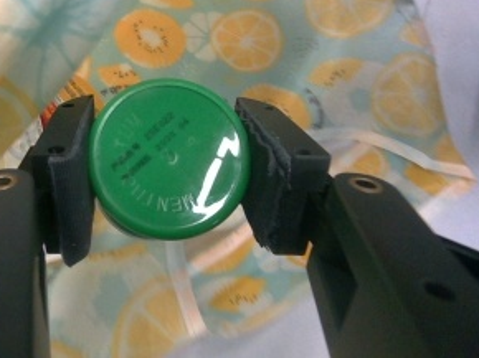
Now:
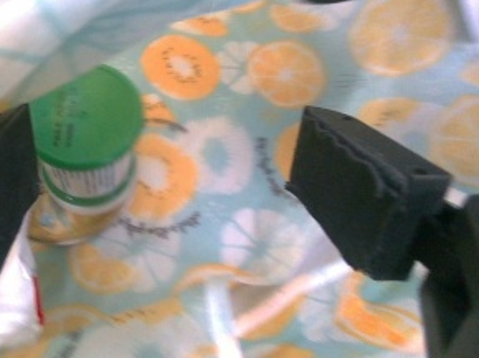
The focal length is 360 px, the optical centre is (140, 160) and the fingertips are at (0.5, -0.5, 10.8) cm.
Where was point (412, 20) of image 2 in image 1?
out of view
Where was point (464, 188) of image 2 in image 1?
[401, 138]
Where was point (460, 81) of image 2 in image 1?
[398, 41]
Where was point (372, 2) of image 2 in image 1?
out of view
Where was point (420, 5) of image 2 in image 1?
out of view
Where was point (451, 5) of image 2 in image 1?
out of view
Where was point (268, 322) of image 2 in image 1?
[226, 258]
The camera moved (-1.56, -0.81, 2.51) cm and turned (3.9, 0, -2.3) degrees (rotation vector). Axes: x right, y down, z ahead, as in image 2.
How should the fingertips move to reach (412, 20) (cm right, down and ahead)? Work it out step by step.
Same point in image 1: out of view, so can't triangulate
Estimated depth ~ 20.7 cm
Right of the camera ~ 15.8 cm
Down from the camera ~ -8.1 cm
From the fingertips = (right, down, depth) - fingertips = (15.8, -8.1, 20.7) - (0.5, -0.5, 10.8) = (15.3, -7.6, 9.9) cm
Between the fingers? no
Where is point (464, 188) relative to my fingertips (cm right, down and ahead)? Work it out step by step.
Same point in image 1: (401, 138)
Lens distortion: small
Without the rotation = (401, 138) rotated by (-3.9, 0, 2.3) degrees = (401, 173)
Disparity in x = 401 - 464 = -63 px
Pixels from centre = 401 - 140 = 261 px
Depth = (focal length * move right - pixels from centre * move ahead) / disparity = (360 * (-1.56) - 261 * 2.51) / (-63) = (-561.6 - 655.11) / (-63) = -1216.71 / (-63) = 19.3 cm
Right of the camera ~ 17.6 cm
Down from the camera ~ 1.6 cm
From the fingertips = (right, down, depth) - fingertips = (17.6, 1.6, 19.3) - (0.5, -0.5, 10.8) = (17.1, 2.1, 8.5) cm
Between the fingers? no
